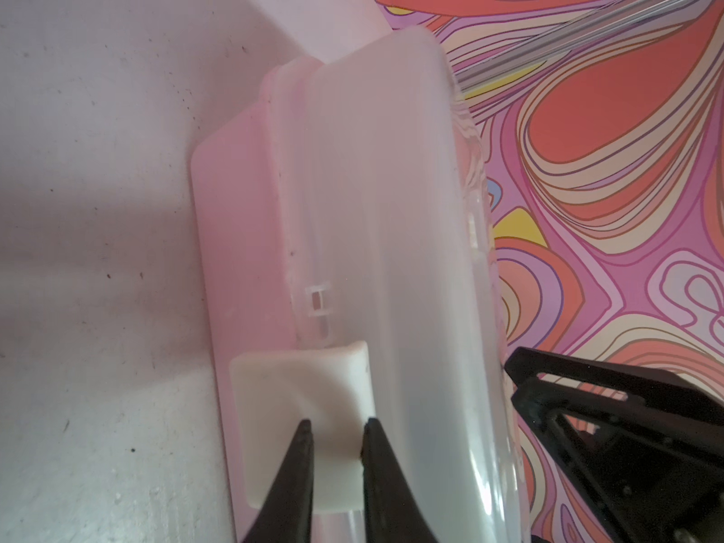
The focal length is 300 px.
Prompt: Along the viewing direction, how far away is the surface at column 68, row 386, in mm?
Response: about 104 millimetres

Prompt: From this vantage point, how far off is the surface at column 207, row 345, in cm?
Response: about 15.6 centimetres

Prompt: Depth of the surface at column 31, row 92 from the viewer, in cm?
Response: about 10.1 centimetres

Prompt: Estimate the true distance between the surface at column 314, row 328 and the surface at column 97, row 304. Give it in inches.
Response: about 3.5 inches

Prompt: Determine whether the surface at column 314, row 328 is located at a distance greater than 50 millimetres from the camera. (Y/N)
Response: Y

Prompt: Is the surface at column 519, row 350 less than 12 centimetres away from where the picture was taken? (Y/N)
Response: N

